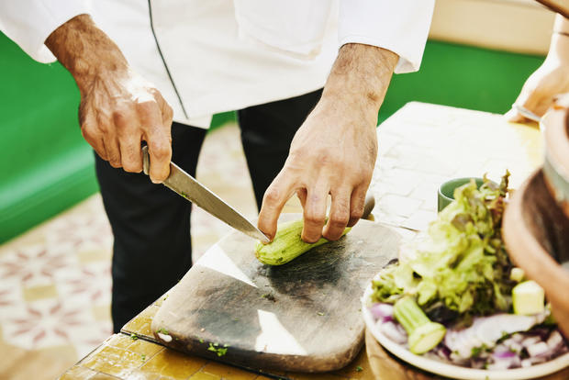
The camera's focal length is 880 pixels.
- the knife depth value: 1049 millimeters.
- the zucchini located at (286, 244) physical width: 43 millimeters.
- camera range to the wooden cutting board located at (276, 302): 984 millimeters.
